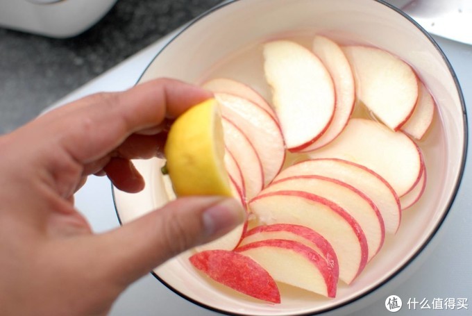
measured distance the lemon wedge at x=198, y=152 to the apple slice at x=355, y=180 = 0.134 m.
